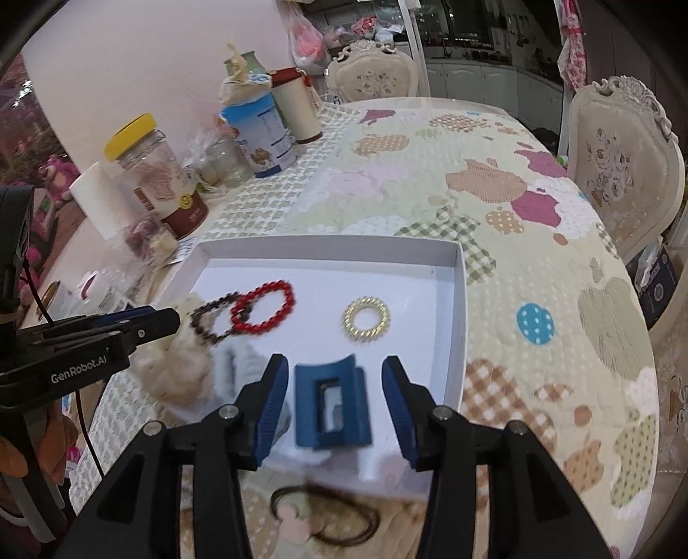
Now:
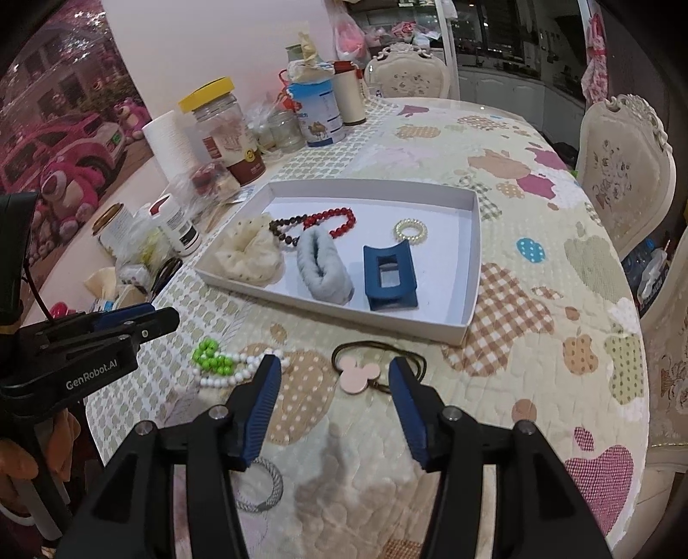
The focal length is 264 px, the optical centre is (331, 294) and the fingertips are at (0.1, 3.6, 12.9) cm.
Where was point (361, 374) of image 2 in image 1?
[303, 527]
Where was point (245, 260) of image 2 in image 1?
[169, 369]
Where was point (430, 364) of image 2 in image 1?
[384, 517]
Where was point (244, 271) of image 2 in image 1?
[168, 387]
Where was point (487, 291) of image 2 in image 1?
[472, 410]
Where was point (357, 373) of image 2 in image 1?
[298, 525]
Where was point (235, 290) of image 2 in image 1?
[167, 401]
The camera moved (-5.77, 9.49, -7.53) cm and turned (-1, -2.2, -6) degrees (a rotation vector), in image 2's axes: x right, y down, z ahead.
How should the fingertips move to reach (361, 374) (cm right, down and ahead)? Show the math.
Same point in image 1: (303, 527)
Lens distortion: too large to triangulate
Depth by eye ≈ 21.3 cm
Right of the camera ≈ 2.5 cm
Down from the camera ≈ 6.7 cm
From the fingertips = (right, down, depth) - fingertips = (2.5, 6.7, 21.3) - (0.1, 3.6, 12.9) = (2.4, 3.1, 8.4) cm
Between the fingers? no
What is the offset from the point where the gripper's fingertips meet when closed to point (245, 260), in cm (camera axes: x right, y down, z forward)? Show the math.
Same point in image 1: (169, 369)
Lens distortion: too large to triangulate
Depth by eye ≈ 29.4 cm
Right of the camera ≈ -10.0 cm
Down from the camera ≈ -3.9 cm
From the fingertips = (right, down, depth) - fingertips = (-10.0, -3.9, 29.4) - (0.1, 3.6, 12.9) = (-10.1, -7.5, 16.5) cm
Between the fingers? no
